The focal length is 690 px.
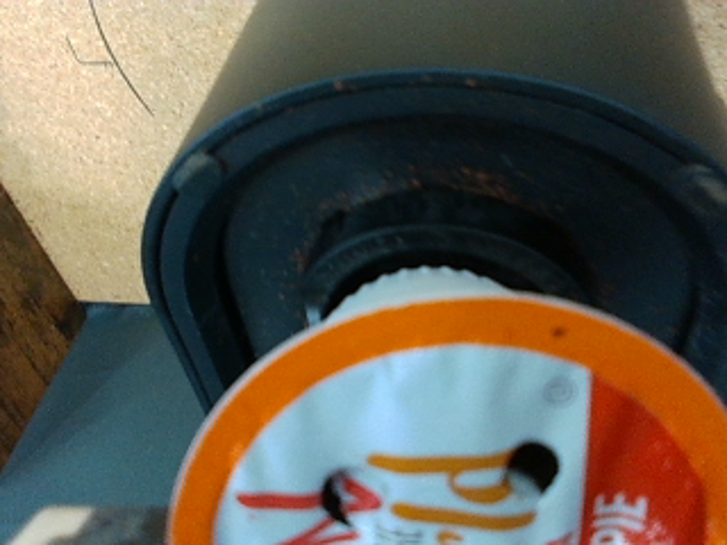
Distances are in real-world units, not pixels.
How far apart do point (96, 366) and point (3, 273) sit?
10.6cm

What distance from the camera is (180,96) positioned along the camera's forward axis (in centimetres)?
44.4

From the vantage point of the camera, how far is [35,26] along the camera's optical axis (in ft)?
1.39

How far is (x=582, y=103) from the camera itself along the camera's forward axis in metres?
0.10

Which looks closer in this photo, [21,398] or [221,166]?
[221,166]

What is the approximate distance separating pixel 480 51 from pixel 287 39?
0.115ft

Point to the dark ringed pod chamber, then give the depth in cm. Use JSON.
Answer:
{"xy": [273, 205], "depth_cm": 13.1}

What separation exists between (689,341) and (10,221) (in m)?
0.53

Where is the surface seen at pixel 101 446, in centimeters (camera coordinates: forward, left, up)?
(52.3, 20.4, -13.0)

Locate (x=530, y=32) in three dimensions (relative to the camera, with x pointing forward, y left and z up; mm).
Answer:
(105, -23, 36)

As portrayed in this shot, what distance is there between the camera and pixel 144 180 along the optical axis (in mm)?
503

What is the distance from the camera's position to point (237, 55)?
0.13 m

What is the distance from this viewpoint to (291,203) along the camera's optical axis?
0.13 metres

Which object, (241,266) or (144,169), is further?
(144,169)

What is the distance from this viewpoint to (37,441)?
1.776 ft

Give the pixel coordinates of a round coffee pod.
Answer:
(430, 443)

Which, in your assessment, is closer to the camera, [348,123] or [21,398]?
[348,123]

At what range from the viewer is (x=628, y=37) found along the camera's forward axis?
114 millimetres
